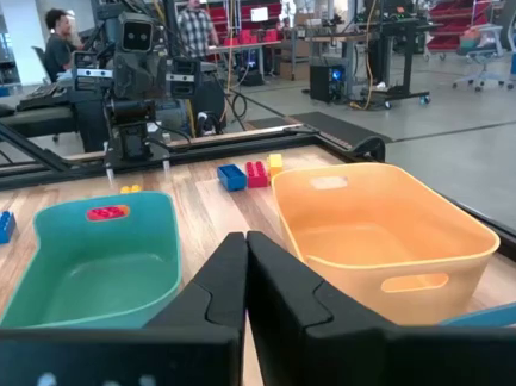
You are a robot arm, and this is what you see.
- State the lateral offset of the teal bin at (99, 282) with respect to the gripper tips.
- 5.0 in to the left
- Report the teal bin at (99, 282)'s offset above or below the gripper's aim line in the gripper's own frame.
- 7.4 in down
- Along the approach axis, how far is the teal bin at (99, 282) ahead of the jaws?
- 9.7 in
